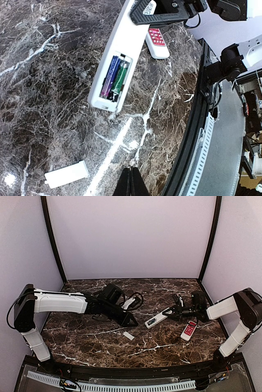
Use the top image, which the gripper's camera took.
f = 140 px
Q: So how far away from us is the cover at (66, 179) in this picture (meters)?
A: 0.161
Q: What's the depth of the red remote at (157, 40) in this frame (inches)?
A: 12.1
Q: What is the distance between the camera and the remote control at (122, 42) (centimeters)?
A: 14.0
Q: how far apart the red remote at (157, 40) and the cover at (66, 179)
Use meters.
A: 0.331
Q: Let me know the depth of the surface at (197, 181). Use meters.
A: 0.291
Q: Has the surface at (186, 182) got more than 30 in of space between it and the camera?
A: No.
